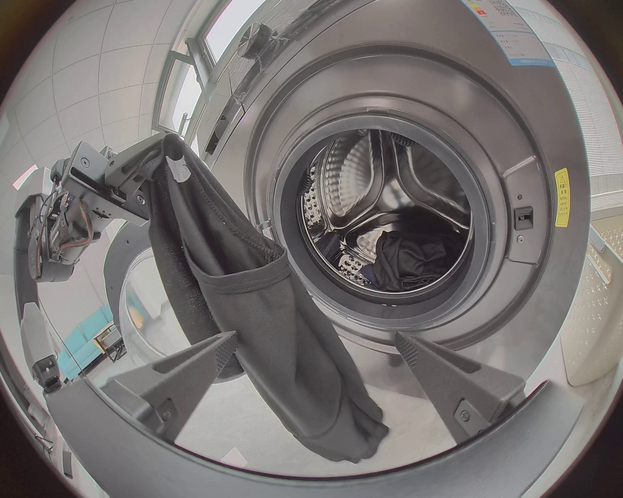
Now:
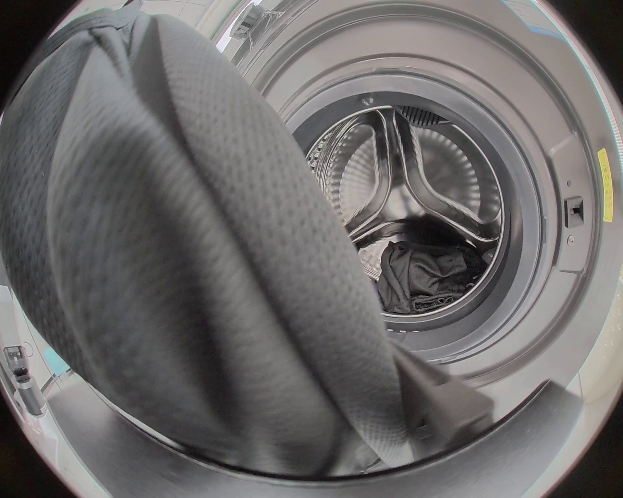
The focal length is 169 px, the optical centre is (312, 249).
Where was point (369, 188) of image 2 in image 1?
[365, 180]
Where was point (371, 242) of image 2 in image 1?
[368, 230]
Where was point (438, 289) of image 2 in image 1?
[423, 271]
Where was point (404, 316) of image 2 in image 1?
[394, 293]
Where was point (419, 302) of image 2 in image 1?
[406, 282]
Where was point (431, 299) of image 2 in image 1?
[416, 279]
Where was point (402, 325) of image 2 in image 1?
[393, 300]
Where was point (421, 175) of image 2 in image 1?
[412, 173]
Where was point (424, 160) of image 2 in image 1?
[415, 157]
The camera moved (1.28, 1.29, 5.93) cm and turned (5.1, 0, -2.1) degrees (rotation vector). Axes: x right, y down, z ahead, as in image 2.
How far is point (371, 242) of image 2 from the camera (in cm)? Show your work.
Match in image 1: (368, 230)
Lens distortion: small
Corrected for the turn = (368, 230) rotated by (-5.1, 0, 2.1) degrees = (368, 247)
Shift in y = 247 − 242 = 5 px, too small to triangulate
Depth ≈ 46.2 cm
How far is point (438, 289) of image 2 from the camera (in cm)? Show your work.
Match in image 1: (423, 271)
Lens distortion: too large to triangulate
Depth ≈ 22.1 cm
